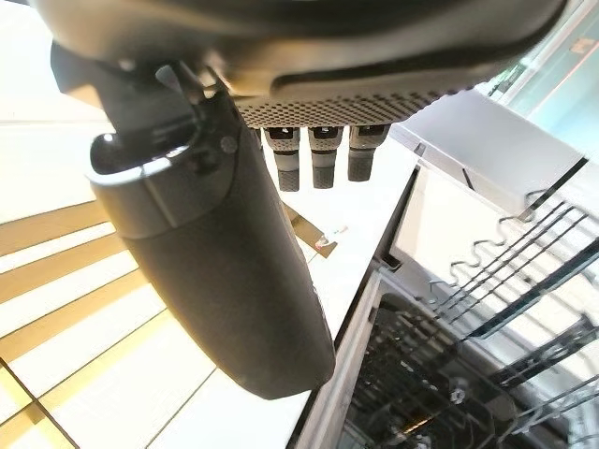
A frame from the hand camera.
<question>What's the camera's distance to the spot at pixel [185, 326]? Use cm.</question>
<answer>It's about 6.9 cm away.</answer>
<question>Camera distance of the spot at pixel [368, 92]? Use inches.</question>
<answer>Its depth is about 2.4 in.</answer>
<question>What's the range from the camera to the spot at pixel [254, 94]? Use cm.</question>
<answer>It's about 6.1 cm away.</answer>
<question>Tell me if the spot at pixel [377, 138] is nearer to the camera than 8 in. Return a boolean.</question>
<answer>True</answer>
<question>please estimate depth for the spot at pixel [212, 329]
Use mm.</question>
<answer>Roughly 68 mm from the viewpoint.</answer>
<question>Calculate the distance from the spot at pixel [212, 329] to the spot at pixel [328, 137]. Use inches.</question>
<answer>Close to 3.9 in.</answer>
